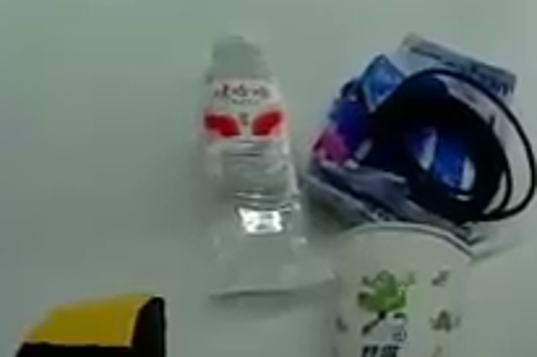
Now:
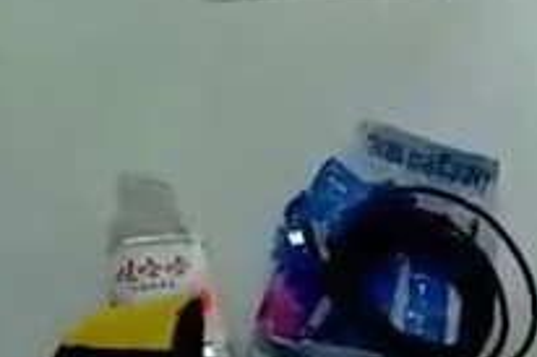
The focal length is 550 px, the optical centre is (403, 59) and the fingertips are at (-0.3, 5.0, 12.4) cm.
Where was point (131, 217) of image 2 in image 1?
[222, 67]
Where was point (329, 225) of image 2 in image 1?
[376, 94]
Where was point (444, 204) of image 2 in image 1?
[470, 94]
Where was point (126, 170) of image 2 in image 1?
[218, 40]
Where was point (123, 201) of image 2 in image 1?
[216, 58]
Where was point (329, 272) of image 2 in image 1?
[373, 123]
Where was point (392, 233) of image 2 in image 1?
[425, 112]
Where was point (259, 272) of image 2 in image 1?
[317, 122]
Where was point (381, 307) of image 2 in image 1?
[413, 154]
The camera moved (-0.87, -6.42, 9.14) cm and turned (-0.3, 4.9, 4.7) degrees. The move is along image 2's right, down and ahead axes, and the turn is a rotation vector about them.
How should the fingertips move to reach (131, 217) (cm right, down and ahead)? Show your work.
Match in image 1: (222, 67)
Lens distortion: too large to triangulate
Depth by eye ≈ 23.3 cm
Right of the camera ≈ -13.0 cm
Down from the camera ≈ 7.6 cm
From the fingertips = (right, down, depth) − fingertips = (-13.0, 7.6, 23.3) − (-0.3, 5.0, 12.4) = (-12.7, 2.6, 10.9) cm
Between the fingers? no
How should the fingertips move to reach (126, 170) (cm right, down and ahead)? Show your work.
Match in image 1: (218, 40)
Lens distortion: too large to triangulate
Depth by eye ≈ 30.3 cm
Right of the camera ≈ -17.0 cm
Down from the camera ≈ 6.8 cm
From the fingertips = (right, down, depth) − fingertips = (-17.0, 6.8, 30.3) − (-0.3, 5.0, 12.4) = (-16.7, 1.8, 17.9) cm
Between the fingers? no
